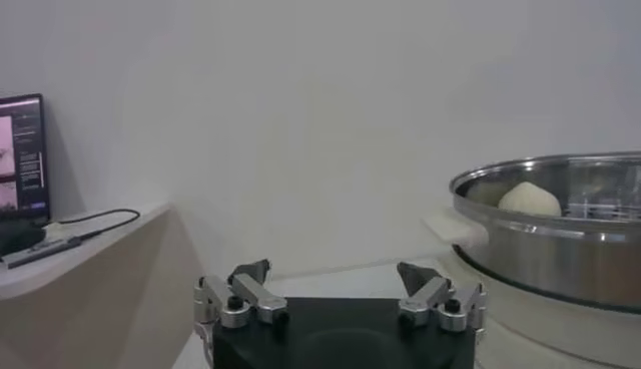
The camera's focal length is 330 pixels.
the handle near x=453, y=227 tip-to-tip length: 6.9 centimeters.
